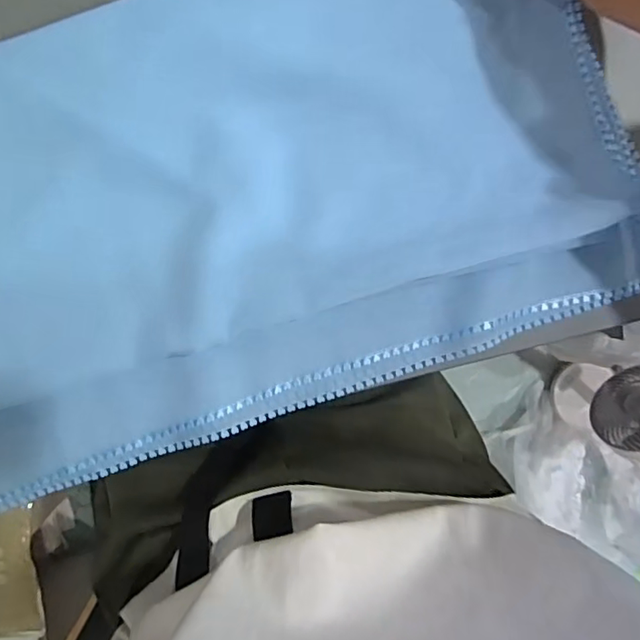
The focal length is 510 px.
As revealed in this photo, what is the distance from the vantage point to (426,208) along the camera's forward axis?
0.332 m

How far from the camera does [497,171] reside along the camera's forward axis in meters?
0.341

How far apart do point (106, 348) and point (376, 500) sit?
25.1cm

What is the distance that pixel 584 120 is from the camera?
0.349 metres

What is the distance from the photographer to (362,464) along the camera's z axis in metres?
0.446

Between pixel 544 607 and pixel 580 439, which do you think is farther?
pixel 580 439

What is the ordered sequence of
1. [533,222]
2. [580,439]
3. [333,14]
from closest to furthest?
[333,14], [533,222], [580,439]

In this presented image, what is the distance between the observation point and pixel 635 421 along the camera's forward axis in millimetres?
890

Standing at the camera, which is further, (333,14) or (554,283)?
(554,283)

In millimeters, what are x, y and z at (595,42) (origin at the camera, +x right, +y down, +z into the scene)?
(182, -188, 345)

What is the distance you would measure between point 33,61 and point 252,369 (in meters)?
0.249

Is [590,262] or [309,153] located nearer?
[309,153]

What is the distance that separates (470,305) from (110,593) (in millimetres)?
396

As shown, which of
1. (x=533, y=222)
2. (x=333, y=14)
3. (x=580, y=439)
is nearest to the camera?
(x=333, y=14)

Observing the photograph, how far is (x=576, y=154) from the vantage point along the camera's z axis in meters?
0.347

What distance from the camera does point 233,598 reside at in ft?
1.204

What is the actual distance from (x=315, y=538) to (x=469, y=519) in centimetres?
10.5

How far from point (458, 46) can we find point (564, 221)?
133 millimetres

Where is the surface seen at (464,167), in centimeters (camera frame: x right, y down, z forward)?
(9.2, -10.3, 33.7)

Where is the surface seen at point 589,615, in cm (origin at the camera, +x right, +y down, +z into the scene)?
(13.2, 14.4, 30.5)

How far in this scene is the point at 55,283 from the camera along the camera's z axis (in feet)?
1.083

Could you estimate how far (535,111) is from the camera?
345 millimetres

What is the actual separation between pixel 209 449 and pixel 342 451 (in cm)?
12.8
